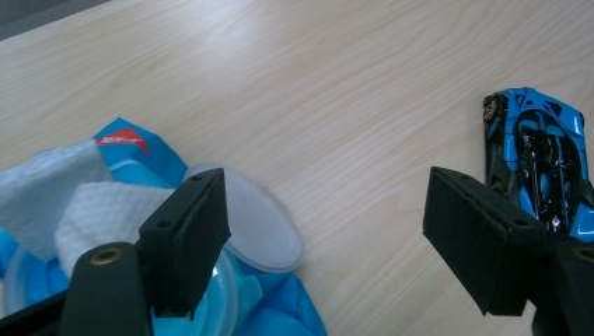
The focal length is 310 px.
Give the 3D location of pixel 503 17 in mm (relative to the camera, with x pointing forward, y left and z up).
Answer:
(329, -225, 165)

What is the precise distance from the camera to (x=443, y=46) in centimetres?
30.6

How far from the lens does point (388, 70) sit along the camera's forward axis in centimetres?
29.0

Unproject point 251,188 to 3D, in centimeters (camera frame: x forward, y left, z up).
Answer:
(22.2, 3.3, -1.5)

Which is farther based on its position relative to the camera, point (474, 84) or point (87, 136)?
point (474, 84)

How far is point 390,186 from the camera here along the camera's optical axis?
0.238 m

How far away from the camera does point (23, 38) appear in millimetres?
290

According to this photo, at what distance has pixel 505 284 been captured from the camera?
0.222 feet

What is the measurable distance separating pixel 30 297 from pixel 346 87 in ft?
0.831

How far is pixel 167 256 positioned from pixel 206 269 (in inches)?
0.73

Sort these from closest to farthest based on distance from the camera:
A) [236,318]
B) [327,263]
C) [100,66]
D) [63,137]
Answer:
[236,318] → [327,263] → [63,137] → [100,66]

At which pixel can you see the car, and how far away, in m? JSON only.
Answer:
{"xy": [538, 153], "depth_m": 0.219}

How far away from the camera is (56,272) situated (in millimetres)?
129

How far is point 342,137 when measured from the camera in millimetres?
256

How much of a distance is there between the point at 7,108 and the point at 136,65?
0.109m

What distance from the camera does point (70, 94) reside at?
0.869ft

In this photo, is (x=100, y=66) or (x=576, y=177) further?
(x=100, y=66)

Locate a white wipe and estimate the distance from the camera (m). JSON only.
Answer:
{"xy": [84, 210], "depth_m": 0.111}

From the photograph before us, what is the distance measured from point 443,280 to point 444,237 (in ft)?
0.475
